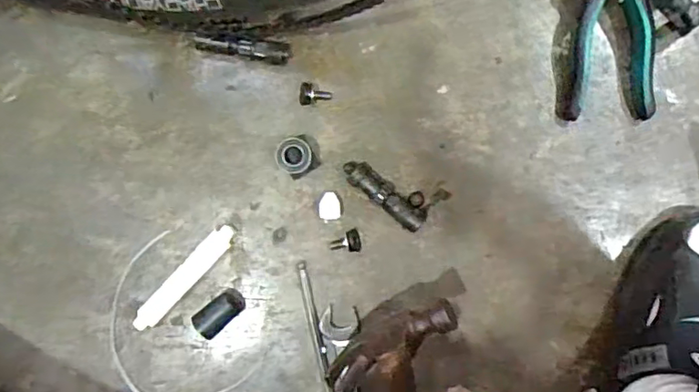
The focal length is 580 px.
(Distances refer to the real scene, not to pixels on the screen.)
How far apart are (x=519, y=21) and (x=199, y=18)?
0.943 feet

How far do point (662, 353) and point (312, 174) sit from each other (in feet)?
1.043

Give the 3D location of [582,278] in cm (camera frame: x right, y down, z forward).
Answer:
(21.3, 7.5, 52.7)

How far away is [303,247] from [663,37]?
0.380 m

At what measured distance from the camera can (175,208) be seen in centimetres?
53.2

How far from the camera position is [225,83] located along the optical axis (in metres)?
0.531

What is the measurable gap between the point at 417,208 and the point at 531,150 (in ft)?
0.389

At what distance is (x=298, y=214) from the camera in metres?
0.531

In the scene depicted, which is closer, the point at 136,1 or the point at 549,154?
the point at 136,1

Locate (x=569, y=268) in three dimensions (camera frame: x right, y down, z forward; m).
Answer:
(0.201, 0.066, 0.528)

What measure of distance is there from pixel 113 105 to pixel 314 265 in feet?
0.788

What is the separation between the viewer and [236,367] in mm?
518

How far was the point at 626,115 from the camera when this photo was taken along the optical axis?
0.525 metres

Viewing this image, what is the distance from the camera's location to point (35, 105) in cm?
54.9

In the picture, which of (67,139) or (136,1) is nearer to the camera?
(136,1)

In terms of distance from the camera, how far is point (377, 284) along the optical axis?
524 mm

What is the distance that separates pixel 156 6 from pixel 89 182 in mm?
172

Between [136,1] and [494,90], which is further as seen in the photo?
[494,90]

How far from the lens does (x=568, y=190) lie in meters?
0.530

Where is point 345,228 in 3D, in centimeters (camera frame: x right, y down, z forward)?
(-0.4, 2.9, 52.3)

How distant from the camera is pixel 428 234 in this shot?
0.524 metres
